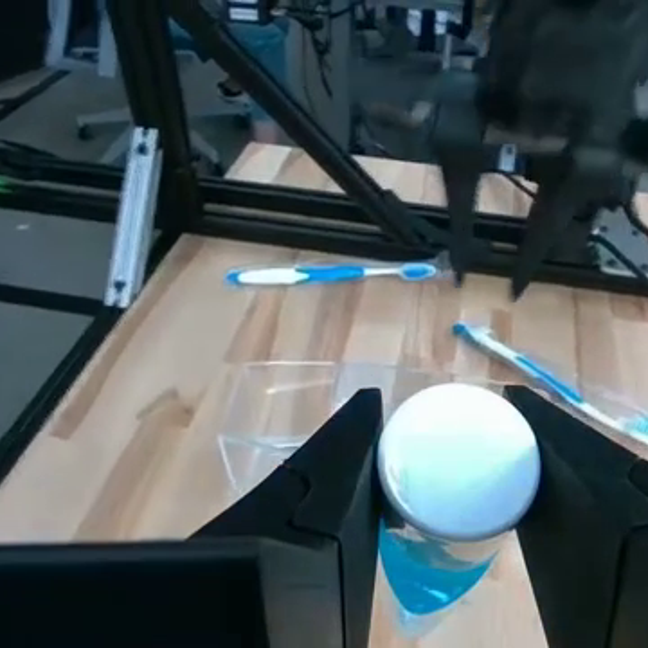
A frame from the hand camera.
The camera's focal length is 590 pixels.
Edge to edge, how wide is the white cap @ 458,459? Just about 2.3 cm.
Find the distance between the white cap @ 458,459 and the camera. The camera is 8.0 cm from the white cap @ 458,459.
